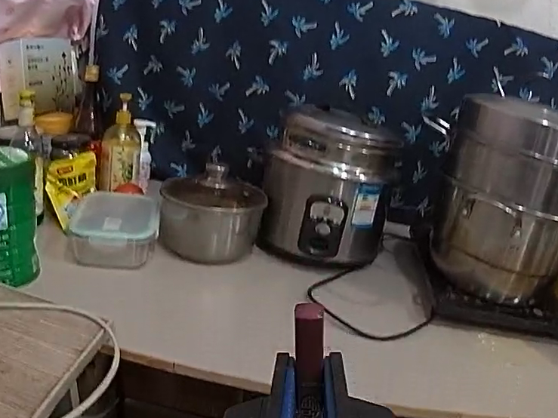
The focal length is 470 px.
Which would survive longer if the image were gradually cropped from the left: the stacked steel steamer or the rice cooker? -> the stacked steel steamer
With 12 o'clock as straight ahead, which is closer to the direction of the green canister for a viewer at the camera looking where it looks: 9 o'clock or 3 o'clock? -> 9 o'clock
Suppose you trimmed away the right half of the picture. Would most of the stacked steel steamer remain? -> no
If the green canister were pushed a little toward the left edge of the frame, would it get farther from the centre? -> yes
